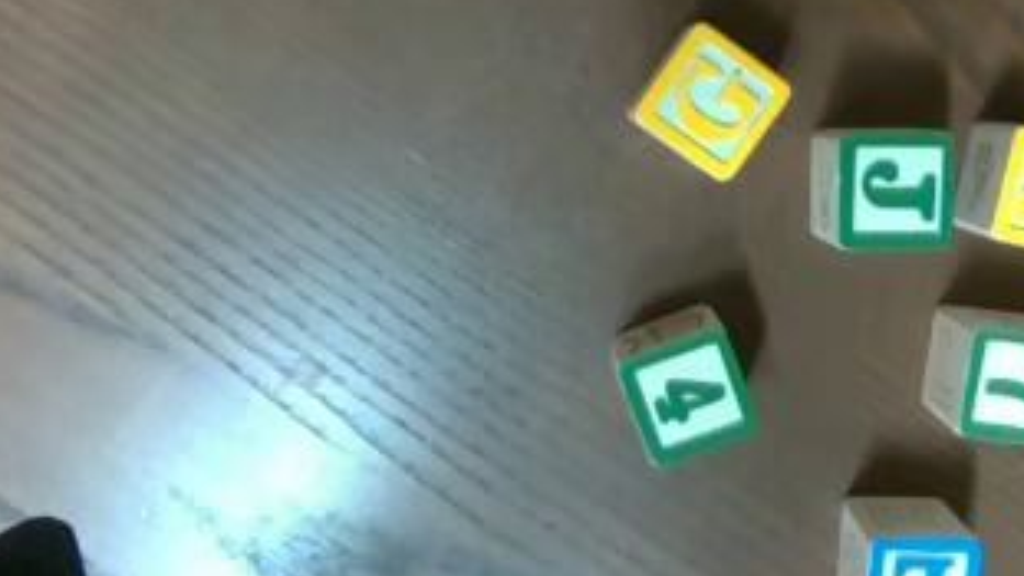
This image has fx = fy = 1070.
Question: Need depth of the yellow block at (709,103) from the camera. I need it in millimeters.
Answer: 268 mm

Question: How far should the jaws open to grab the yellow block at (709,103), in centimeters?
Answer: 3 cm

